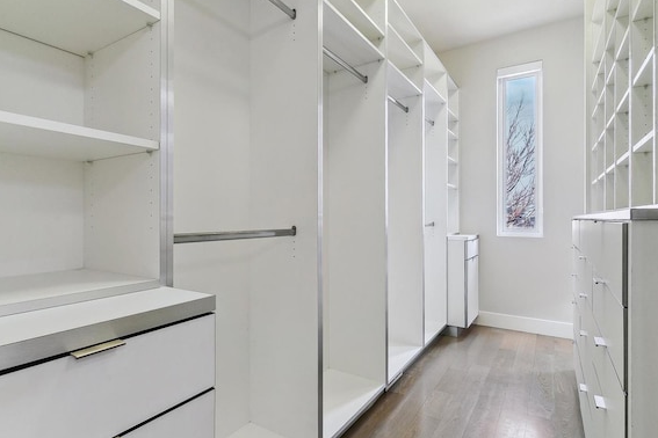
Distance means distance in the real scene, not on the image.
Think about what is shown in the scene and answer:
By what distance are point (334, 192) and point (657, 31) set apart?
163cm

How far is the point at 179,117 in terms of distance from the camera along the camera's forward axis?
1.49 m

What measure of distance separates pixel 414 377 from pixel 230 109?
84.8 inches

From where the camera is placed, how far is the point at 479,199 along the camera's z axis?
389 cm

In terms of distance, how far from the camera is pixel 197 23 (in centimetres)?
155

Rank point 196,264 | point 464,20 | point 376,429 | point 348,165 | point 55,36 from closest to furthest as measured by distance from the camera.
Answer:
point 55,36 < point 196,264 < point 376,429 < point 348,165 < point 464,20

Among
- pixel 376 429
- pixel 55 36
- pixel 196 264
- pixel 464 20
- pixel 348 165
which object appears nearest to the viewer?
pixel 55 36

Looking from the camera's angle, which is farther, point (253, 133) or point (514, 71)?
point (514, 71)

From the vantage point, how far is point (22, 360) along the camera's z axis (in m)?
0.58

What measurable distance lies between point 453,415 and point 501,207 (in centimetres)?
240

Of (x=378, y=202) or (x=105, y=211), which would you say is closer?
(x=105, y=211)

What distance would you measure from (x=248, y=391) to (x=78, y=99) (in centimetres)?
145

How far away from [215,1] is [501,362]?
3076 mm

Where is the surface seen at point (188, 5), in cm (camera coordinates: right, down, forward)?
(-59, -90, 151)

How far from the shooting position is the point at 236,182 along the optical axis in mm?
1729

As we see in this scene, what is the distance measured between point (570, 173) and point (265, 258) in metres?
3.18

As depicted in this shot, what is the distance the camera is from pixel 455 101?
398cm

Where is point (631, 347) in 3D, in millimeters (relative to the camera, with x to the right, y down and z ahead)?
(691, 294, 856)

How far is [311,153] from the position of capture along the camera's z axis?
5.27ft

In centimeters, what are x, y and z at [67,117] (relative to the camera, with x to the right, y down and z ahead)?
(-82, -32, 110)

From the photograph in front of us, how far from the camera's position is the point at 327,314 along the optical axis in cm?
246

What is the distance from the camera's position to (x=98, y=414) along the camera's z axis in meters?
0.69

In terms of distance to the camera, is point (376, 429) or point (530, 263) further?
point (530, 263)
